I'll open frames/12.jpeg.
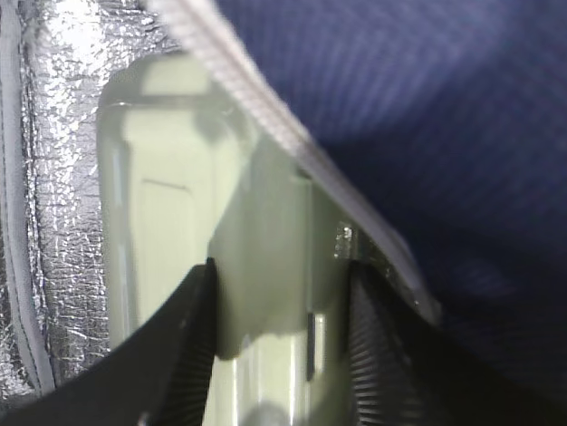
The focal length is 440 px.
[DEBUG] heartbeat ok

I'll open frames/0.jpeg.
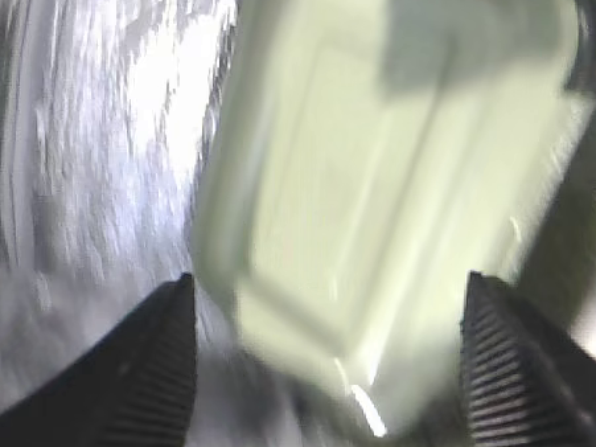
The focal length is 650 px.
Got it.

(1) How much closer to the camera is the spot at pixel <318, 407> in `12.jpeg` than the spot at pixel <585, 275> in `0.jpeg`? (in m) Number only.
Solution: 0.062
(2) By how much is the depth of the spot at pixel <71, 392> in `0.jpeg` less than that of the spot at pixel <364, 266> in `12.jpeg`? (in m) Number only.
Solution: 0.028
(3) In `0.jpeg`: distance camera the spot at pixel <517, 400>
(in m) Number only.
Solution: 0.091
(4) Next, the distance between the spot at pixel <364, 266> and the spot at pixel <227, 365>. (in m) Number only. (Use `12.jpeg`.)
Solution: 0.041
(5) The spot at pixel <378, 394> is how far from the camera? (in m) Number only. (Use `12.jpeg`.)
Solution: 0.089
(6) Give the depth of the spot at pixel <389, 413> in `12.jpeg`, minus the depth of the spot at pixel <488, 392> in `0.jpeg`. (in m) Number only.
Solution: -0.025
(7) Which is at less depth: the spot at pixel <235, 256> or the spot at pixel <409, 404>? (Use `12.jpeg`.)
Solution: spot at pixel <409, 404>
